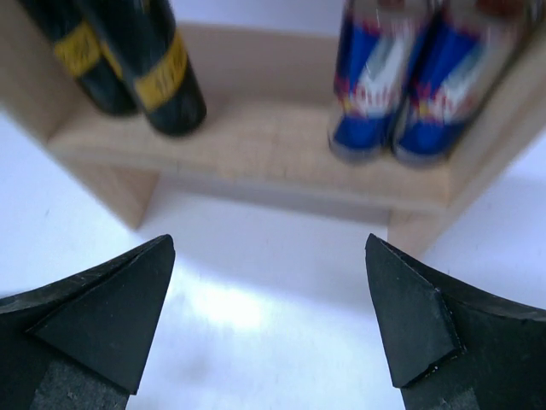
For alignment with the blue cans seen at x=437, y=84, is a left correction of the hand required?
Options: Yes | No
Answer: No
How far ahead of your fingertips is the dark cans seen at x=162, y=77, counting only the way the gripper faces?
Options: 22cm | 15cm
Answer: 15cm
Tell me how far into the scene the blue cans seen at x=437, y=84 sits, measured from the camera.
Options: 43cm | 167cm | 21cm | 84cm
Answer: 21cm
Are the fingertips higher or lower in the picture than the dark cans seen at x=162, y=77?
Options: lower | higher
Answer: lower
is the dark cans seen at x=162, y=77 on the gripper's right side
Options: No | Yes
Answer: No
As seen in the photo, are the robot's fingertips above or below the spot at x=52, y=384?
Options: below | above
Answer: above
